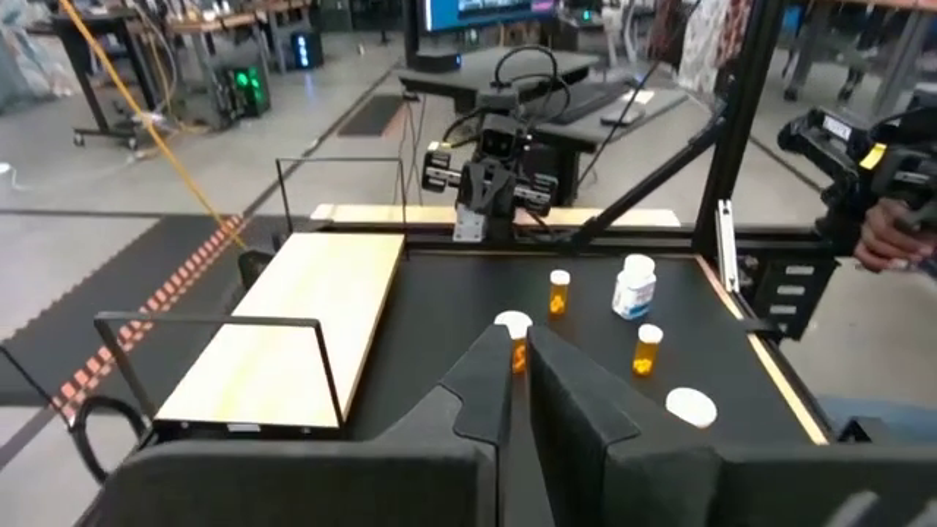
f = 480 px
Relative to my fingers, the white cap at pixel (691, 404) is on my right.
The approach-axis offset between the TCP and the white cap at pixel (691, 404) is 29.8 cm.
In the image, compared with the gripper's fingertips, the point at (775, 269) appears higher.
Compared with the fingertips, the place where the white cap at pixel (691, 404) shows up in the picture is lower.
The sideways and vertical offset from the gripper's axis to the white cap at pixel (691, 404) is 20.6 cm to the right and 23.1 cm down.
